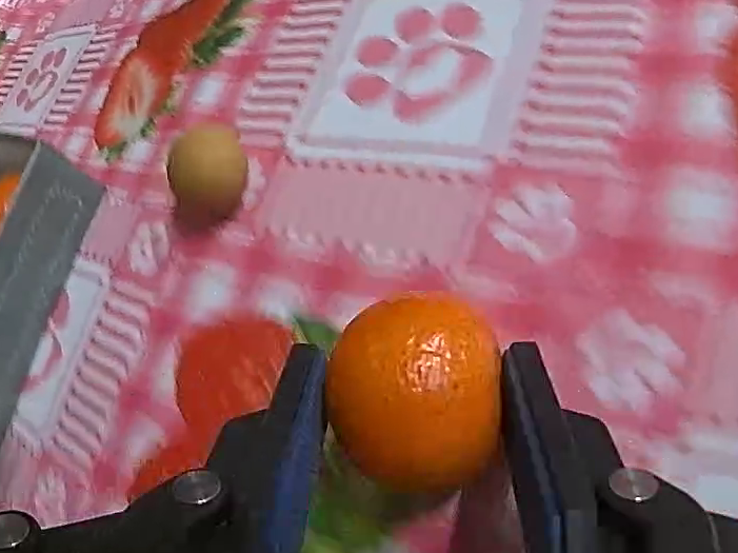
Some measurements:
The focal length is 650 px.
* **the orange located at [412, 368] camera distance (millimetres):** 102
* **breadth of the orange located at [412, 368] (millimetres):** 30
